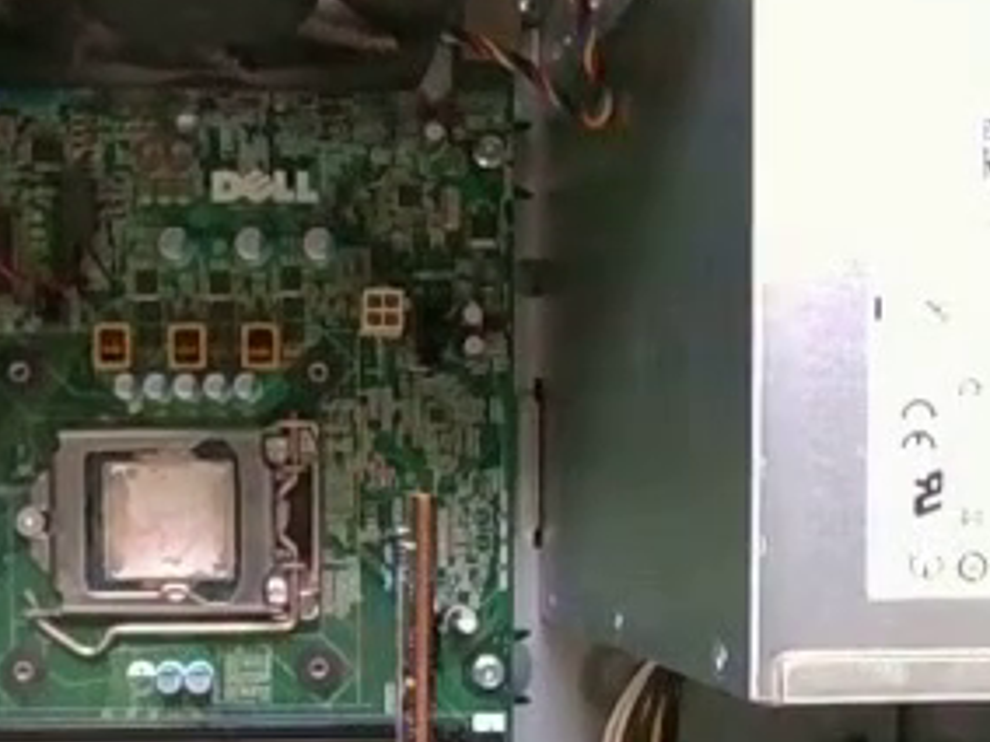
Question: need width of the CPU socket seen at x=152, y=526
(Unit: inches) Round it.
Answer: 2 inches

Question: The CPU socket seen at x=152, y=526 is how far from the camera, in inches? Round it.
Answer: 14 inches

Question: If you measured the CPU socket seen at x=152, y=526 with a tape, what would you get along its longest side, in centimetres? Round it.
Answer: 7 centimetres

